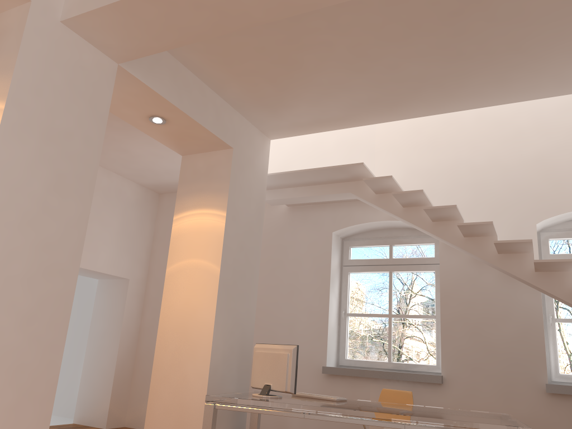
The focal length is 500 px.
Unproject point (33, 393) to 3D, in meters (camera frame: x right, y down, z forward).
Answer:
(-1.43, 1.01, 2.80)

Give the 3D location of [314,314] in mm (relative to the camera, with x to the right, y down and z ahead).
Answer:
(344, 1222, 6036)

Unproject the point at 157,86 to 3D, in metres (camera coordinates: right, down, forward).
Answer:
(-1.01, -1.01, 3.91)

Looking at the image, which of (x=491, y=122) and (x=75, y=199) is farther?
(x=491, y=122)

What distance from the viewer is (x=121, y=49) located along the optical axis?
3369 millimetres

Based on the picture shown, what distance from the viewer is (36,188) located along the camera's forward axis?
9.52ft

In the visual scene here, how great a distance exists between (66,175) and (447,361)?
414cm

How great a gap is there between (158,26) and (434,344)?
237 inches

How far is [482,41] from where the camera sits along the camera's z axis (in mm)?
3643

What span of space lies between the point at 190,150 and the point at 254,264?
1318 mm

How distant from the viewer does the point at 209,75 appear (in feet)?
14.2

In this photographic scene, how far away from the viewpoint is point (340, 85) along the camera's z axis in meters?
4.36

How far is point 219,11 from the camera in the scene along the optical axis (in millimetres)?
2926

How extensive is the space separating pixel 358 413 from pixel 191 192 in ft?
8.62

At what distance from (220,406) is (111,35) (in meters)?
2.73

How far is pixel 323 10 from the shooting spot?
3.45 metres

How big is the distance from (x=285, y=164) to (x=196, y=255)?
2571mm

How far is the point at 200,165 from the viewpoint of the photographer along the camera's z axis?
4.98 meters

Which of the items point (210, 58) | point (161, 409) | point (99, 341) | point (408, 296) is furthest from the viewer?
point (408, 296)

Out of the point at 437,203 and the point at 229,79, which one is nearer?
the point at 229,79

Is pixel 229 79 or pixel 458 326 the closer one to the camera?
pixel 229 79

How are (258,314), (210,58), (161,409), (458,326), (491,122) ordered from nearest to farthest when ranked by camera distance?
(210,58) < (161,409) < (458,326) < (491,122) < (258,314)

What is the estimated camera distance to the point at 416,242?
6054 millimetres
